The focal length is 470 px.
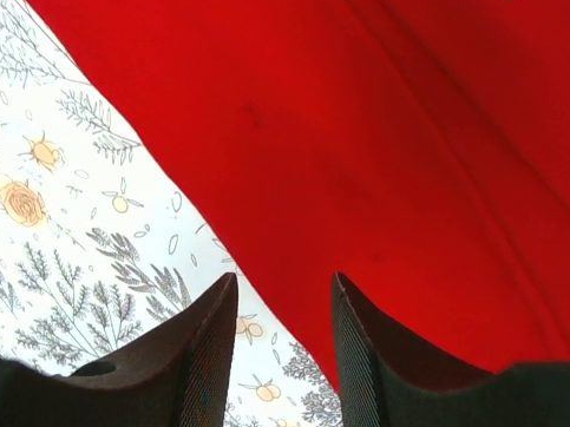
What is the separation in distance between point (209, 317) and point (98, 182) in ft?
0.55

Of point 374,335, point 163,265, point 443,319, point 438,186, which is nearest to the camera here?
point 374,335

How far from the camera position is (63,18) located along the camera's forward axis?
209 mm

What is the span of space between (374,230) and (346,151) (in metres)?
0.04

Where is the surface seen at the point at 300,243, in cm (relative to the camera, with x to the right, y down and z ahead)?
(0.7, 1.4, 22.1)

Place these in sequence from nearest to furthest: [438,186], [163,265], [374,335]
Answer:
[374,335] < [438,186] < [163,265]

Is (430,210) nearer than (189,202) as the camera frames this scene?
Yes

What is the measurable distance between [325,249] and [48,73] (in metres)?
0.16

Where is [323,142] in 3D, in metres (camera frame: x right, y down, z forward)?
(0.017, -0.031, 0.202)

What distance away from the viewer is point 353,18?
179mm

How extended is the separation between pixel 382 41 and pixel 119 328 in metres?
0.22

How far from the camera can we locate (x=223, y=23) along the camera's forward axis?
19.3 centimetres

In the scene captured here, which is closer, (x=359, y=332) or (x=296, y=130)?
(x=359, y=332)

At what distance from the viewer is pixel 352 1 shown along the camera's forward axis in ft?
0.58

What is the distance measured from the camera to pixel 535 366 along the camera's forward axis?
34mm

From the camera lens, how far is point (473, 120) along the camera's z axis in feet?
0.60

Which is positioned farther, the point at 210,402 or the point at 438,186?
the point at 438,186

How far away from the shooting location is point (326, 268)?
222mm

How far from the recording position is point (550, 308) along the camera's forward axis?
201 mm

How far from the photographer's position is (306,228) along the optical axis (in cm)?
21.8

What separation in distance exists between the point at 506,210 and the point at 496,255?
0.069 ft

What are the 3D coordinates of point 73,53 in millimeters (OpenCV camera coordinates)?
(-97, -73, 213)

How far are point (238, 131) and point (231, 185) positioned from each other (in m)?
0.03
